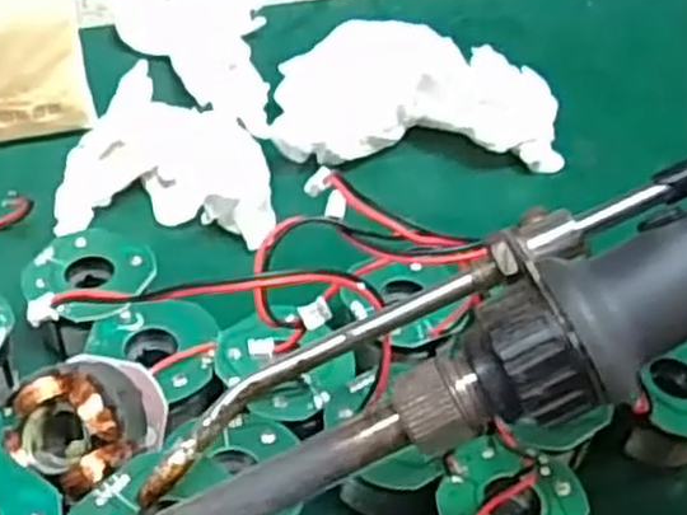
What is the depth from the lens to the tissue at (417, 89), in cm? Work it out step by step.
Edge pixels: (275, 91), (557, 100)
Physical span across the view ≈ 9.4 cm
Span in the image = sqrt((557 - 275)^2 + (100 - 91)^2) = 282 px
Focal length ≈ 920 px
Distance = focal length * physical span / span in the image = 920 * 9.4 / 282 = 30.7 cm
